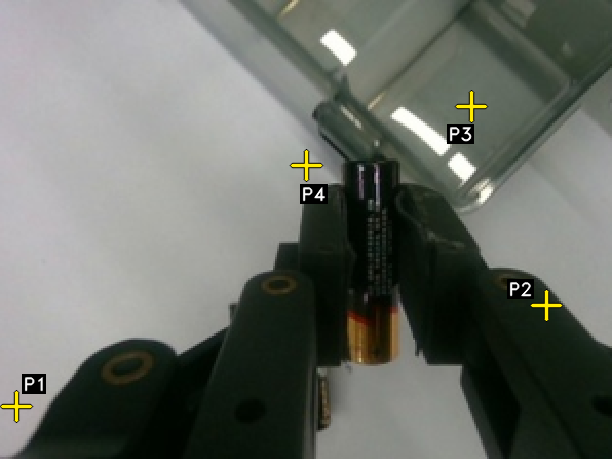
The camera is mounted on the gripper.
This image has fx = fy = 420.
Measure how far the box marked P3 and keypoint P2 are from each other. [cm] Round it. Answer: The distance is about 10 cm.
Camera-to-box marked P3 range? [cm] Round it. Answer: Maybe 14 cm.
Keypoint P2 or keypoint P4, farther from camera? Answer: Keypoint P4 lies farther out.
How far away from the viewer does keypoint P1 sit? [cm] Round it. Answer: Depth: 17 cm.
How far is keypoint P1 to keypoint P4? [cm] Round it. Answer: Estimated: 15 cm.
